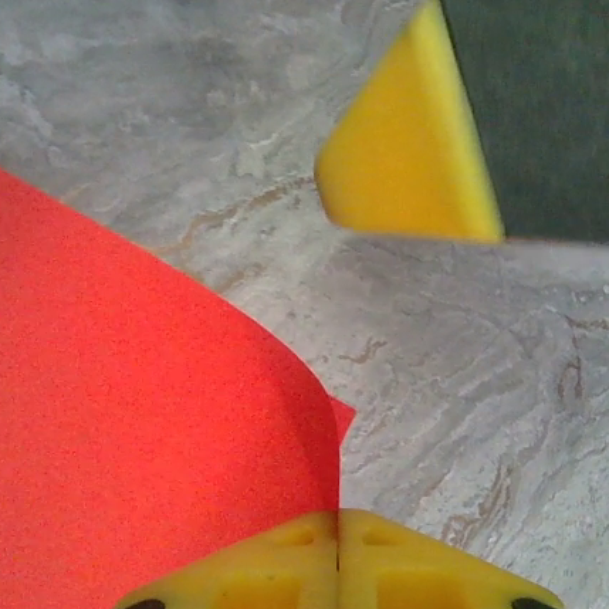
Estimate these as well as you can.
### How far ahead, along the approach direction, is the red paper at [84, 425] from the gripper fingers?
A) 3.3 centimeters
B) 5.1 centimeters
A)

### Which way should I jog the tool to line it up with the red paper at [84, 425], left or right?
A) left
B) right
A)

